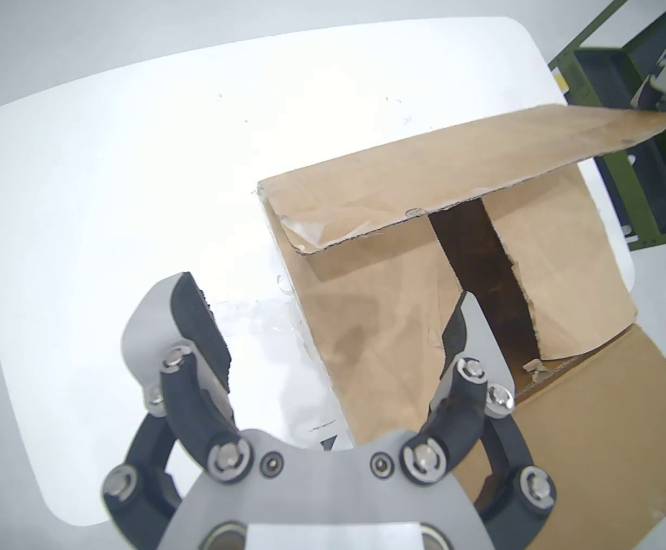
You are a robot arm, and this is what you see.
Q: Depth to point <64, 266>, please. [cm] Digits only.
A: 30.6
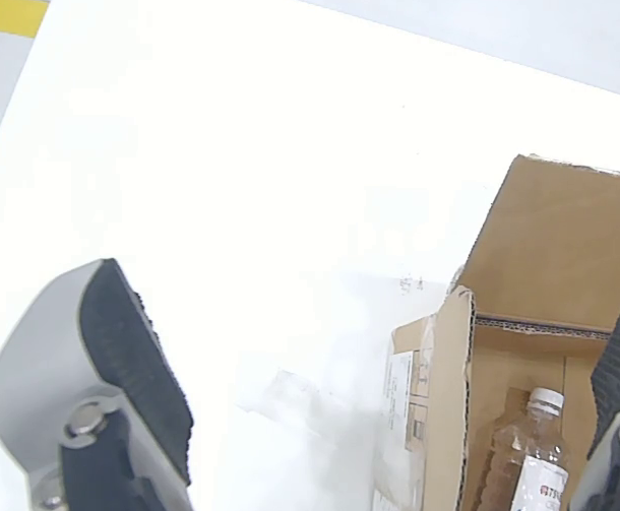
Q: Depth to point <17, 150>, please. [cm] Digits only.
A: 48.1
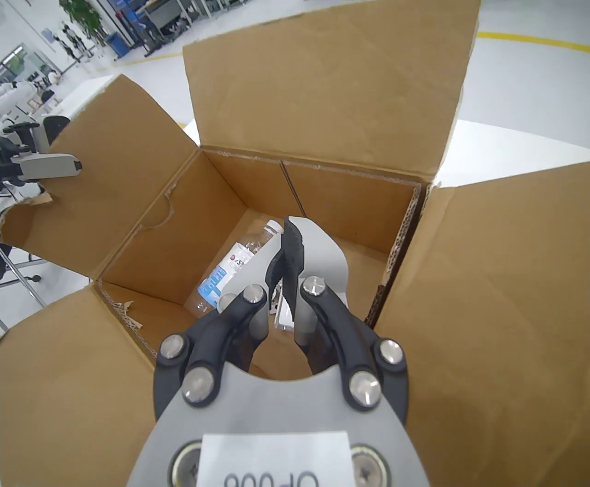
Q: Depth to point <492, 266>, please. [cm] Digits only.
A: 11.5
